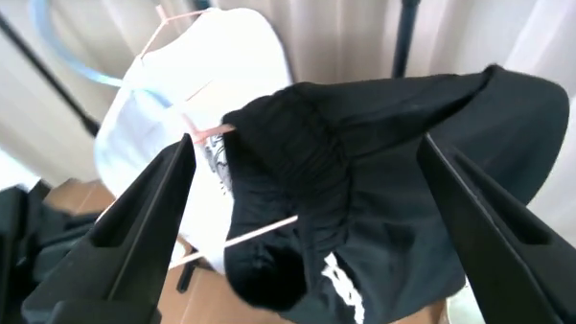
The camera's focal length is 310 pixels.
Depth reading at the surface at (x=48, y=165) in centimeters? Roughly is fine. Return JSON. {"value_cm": 151}
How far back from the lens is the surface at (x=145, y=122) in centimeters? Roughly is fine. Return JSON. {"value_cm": 65}
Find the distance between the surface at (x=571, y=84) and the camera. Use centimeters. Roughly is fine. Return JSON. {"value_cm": 64}
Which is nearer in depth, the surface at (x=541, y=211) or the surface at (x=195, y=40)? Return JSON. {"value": "surface at (x=195, y=40)"}
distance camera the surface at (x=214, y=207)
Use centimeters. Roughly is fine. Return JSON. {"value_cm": 83}
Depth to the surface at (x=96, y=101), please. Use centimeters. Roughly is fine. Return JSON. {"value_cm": 115}
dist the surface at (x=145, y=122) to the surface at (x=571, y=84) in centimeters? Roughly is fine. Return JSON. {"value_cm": 90}
